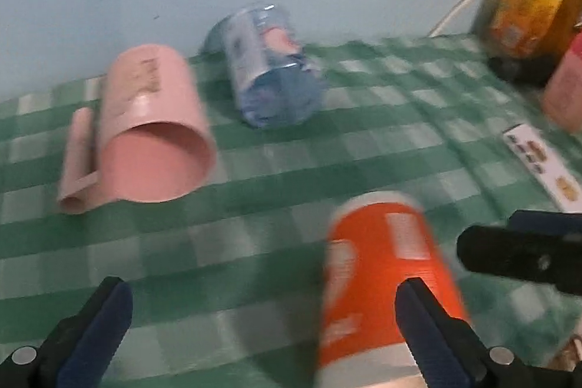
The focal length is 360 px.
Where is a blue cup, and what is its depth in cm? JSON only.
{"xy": [270, 71], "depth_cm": 24.8}
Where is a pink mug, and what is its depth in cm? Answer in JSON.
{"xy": [152, 135], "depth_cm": 26.8}
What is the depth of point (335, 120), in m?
0.317
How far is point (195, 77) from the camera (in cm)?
33.2
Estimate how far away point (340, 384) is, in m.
0.132
